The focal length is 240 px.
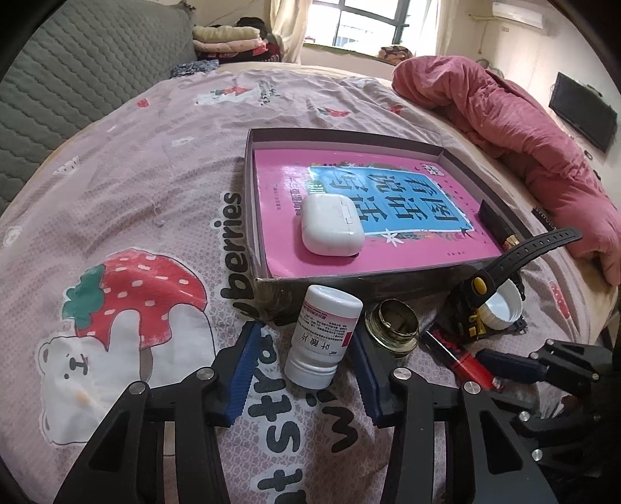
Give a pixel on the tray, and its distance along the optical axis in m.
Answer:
(268, 283), 0.115 m

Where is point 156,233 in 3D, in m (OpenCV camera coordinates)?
(-0.123, -0.027, 0.169)

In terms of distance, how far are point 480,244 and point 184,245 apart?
0.915ft

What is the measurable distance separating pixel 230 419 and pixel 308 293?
63 mm

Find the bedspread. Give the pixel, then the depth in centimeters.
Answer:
(128, 186), 19.0 centimeters

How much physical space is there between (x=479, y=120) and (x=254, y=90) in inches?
28.49

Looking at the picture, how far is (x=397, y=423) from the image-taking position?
6.3 cm

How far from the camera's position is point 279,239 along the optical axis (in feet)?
0.567

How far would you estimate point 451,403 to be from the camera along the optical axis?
0.202 feet

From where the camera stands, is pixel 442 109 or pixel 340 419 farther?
pixel 442 109

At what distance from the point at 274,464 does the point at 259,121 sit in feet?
1.387

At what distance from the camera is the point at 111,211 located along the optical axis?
168 millimetres

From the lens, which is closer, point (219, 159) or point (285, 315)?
point (285, 315)

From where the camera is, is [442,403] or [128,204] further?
[128,204]

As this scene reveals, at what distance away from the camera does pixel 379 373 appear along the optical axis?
8.0 centimetres

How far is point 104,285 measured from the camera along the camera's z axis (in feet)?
0.399

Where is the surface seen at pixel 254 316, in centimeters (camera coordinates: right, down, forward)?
(-3.0, 3.0, 13.4)

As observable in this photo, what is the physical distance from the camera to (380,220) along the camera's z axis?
0.204m

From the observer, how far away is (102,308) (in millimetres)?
114
